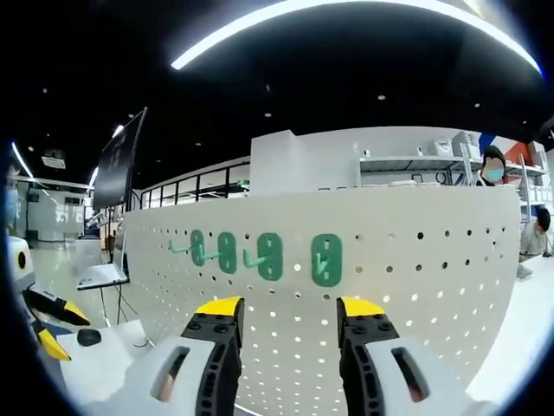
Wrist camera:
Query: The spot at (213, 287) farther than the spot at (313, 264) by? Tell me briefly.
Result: Estimated 0.044 metres.
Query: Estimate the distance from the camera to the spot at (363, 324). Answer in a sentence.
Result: It's 0.074 metres away.
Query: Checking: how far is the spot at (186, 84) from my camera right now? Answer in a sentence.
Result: Its depth is about 1.642 metres.
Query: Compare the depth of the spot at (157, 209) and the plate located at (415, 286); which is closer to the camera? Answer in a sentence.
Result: I'd say the plate located at (415, 286).
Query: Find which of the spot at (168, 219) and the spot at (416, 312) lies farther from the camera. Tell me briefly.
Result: The spot at (168, 219), I'd say.
